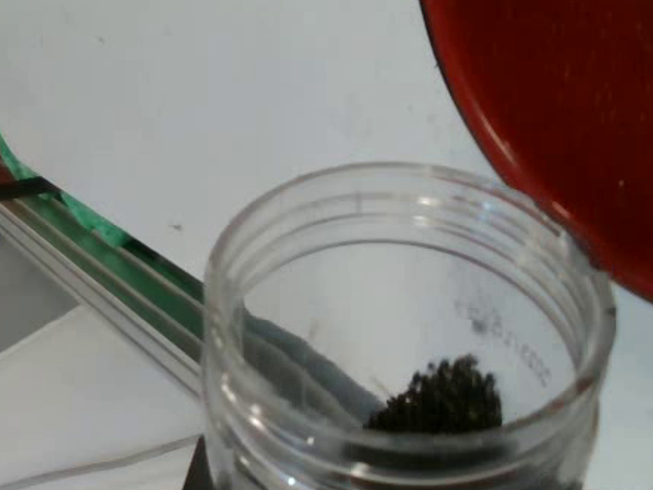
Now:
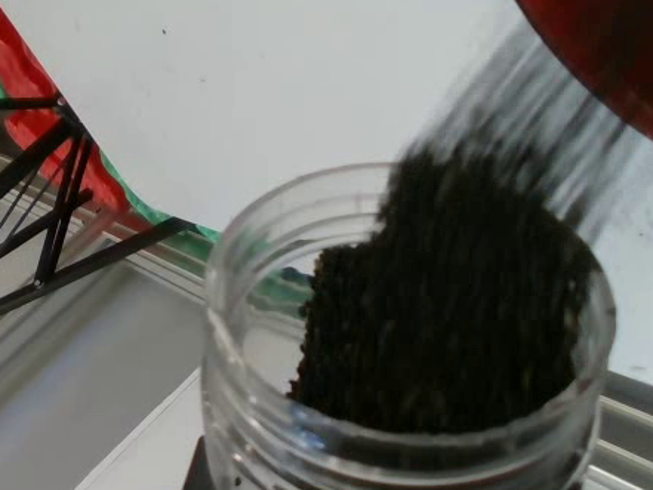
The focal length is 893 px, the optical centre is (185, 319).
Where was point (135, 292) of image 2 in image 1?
out of view
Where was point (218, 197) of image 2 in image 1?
[91, 170]
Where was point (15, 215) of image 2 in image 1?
out of view
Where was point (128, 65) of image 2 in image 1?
[31, 8]
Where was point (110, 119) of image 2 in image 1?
out of view
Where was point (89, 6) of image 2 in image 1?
out of view
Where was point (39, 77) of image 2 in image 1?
out of view
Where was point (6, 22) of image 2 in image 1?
out of view
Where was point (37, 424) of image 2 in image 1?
out of view
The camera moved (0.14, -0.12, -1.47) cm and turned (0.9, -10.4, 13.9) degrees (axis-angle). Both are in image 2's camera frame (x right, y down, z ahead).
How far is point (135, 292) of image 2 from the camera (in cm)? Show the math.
Same point in image 1: out of view, so can't triangulate
Depth by eye ≈ 112.1 cm
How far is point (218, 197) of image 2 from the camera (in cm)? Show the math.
Same point in image 1: (91, 170)
Lens distortion: small
Corrected for the turn = (91, 170) rotated by (-0.9, 10.4, -13.9) degrees = (221, 192)
Parallax in y = 192 − 197 = -5 px, too small to triangulate
Depth by eye ≈ 67.1 cm
